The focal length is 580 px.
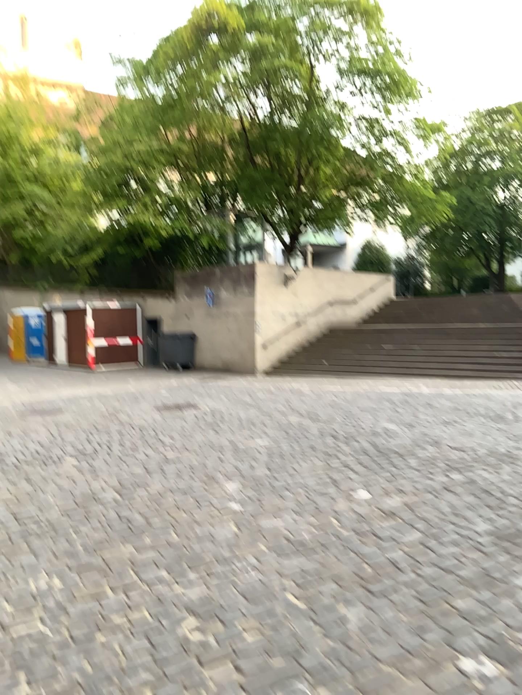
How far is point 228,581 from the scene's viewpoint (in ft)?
10.3

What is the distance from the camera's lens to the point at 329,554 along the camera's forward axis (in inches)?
137

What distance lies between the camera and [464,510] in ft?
13.5

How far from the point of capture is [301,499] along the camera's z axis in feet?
14.7

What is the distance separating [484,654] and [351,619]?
1.96 feet

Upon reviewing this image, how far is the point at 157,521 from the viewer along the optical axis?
4.13 m

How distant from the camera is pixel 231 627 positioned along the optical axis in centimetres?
269

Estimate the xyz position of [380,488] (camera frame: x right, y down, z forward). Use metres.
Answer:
(0.96, 1.16, 4.71)

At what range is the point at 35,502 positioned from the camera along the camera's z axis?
15.4 feet

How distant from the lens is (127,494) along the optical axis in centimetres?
478

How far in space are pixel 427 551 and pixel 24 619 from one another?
2228 millimetres

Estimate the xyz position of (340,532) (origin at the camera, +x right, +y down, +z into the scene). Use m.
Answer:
(0.51, 1.22, 3.80)

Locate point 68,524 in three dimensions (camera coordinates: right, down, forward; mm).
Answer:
(-1388, 1278, 4156)

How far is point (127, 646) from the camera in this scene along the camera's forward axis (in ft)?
8.43
